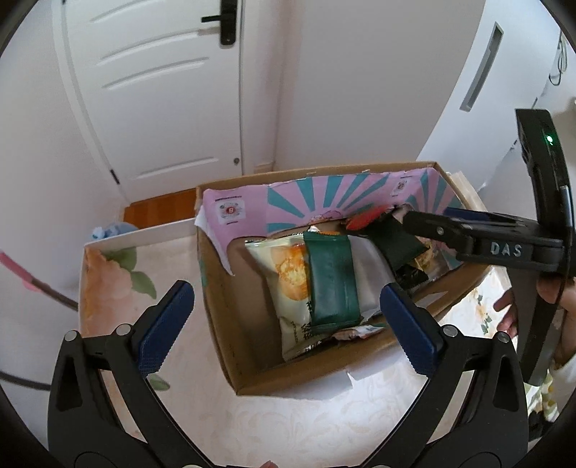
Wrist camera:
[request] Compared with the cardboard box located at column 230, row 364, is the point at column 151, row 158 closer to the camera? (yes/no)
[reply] No
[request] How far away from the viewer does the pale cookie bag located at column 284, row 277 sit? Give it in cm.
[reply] 19.7 cm
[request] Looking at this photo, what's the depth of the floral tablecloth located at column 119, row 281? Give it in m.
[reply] 0.216 m
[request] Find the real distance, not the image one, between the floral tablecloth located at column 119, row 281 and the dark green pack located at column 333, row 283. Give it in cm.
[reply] 26.1 cm
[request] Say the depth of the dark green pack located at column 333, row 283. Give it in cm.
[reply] 19.5 cm
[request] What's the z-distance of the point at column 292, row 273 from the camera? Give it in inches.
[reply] 7.9 in
